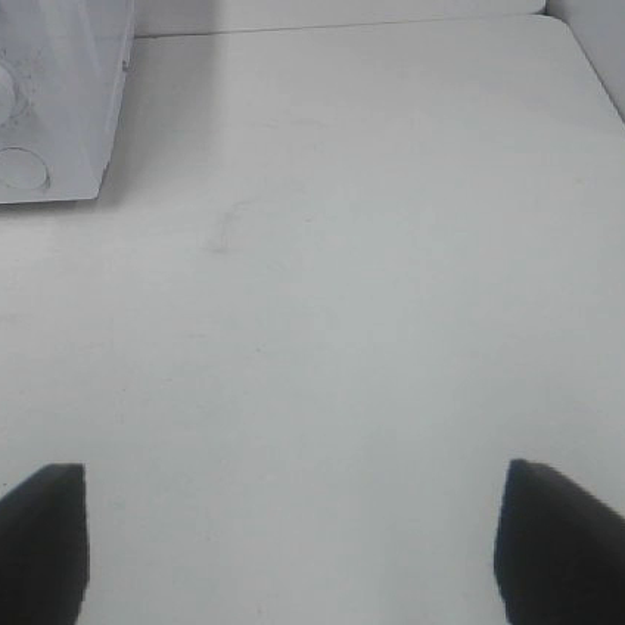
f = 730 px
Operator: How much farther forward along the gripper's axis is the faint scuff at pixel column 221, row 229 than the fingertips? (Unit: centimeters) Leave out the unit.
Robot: 41.3
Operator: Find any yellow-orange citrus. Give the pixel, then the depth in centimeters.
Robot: Not in the image.
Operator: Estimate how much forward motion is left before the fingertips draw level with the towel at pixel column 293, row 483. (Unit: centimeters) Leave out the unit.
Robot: Can't see any towel.
